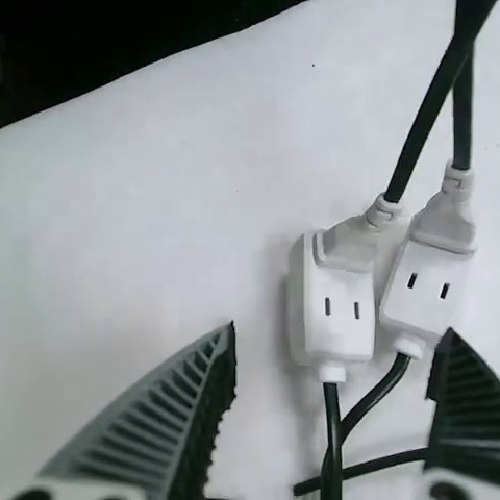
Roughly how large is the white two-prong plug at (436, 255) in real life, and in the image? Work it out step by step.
True size ~ 7.2 cm
Edge pixels: (403, 352), (466, 171)
Size in the image = sqrt((466 - 403)**2 + (352 - 171)**2) = 192 px
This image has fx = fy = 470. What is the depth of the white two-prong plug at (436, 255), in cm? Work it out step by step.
Distance = focal length * true size / size in the image = 470 * 7.2 / 192 = 17.6 cm
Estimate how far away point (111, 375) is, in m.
0.212
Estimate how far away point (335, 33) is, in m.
0.245
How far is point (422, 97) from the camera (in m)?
0.226
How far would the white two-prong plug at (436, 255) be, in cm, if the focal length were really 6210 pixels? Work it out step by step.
Distance = focal length * true size / size in the image = 6210 * 7.2 / 192 = 232.9 cm
